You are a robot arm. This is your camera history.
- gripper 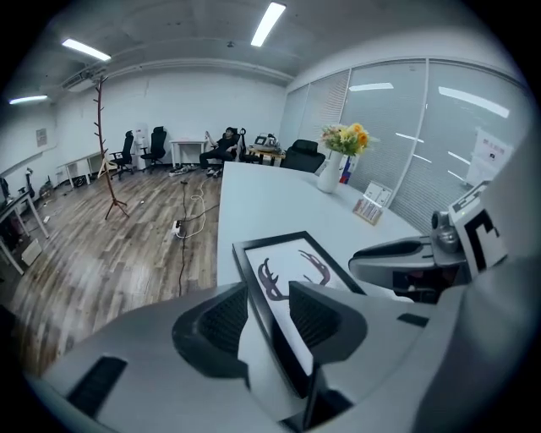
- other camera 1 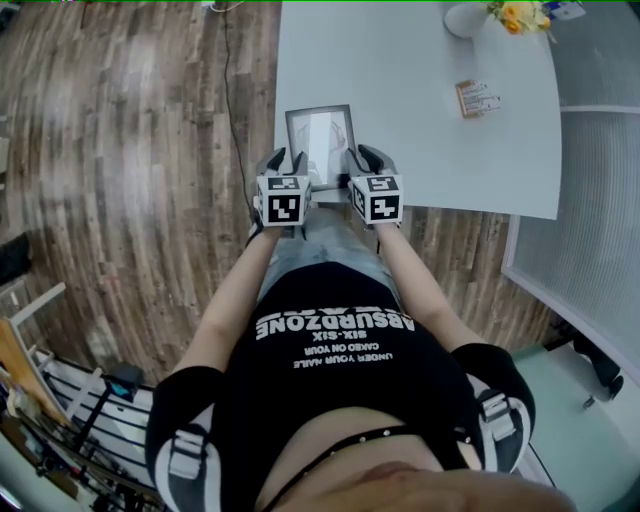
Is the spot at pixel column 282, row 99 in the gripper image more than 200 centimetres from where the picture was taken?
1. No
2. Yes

2.

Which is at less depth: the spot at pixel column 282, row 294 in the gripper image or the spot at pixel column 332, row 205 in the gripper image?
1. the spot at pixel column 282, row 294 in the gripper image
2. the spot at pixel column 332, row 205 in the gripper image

1.

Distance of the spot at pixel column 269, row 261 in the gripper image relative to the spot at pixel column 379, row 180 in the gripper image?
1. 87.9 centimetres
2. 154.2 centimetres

2.

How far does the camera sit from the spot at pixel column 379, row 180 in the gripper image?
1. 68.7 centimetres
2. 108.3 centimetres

2.

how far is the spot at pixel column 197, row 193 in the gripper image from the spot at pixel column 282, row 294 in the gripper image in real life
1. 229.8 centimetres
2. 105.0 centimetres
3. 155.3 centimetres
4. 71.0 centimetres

1.

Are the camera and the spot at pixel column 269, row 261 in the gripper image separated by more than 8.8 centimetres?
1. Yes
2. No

1.

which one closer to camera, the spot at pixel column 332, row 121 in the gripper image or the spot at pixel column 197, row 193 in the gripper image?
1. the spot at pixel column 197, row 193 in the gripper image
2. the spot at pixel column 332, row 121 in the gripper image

2.

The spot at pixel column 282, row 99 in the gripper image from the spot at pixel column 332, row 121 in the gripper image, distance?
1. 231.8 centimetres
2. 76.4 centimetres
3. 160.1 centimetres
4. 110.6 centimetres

1.

